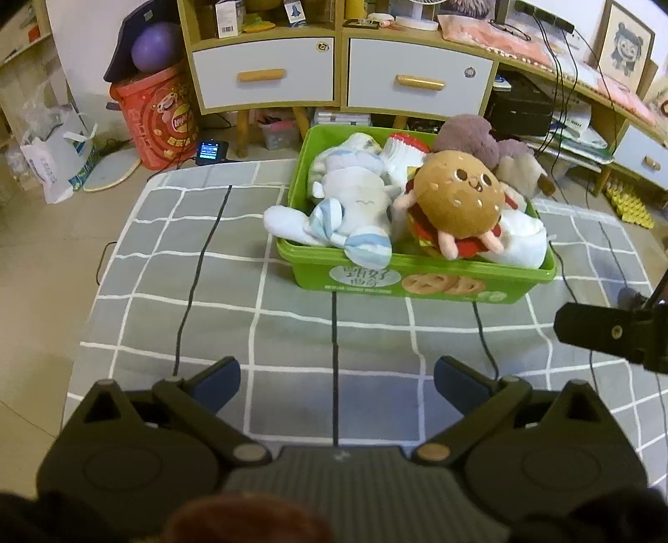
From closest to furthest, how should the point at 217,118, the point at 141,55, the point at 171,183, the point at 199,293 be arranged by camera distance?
the point at 199,293 → the point at 171,183 → the point at 141,55 → the point at 217,118

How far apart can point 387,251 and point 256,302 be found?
12.9cm

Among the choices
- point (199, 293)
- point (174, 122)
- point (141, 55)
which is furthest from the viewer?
point (174, 122)

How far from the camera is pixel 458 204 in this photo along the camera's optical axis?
187 mm

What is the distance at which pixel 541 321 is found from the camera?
281mm

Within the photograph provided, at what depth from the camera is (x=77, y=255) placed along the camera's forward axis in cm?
71.5

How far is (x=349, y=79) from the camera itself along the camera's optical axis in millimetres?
657

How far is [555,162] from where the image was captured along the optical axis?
2.829ft

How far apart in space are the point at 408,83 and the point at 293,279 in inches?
25.30

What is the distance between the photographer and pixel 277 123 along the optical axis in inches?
33.28

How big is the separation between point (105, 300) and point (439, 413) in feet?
1.15

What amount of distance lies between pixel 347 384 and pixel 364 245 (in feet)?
0.36

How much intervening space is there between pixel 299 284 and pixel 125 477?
24.7 cm

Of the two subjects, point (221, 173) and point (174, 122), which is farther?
point (174, 122)

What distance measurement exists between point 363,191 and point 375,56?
1.976 feet

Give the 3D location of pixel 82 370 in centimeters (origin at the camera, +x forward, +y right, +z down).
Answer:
(22.2, -25.8, 8.2)

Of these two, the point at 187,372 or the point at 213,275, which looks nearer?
the point at 187,372

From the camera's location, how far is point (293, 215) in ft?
0.76

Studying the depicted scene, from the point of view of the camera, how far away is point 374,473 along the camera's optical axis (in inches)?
2.08

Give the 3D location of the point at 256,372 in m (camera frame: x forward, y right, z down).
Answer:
(0.244, -0.070, 0.070)

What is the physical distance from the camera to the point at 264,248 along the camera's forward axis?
1.028 ft

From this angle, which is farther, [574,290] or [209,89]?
[209,89]

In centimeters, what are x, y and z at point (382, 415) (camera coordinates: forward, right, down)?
(23.1, 3.2, 10.1)
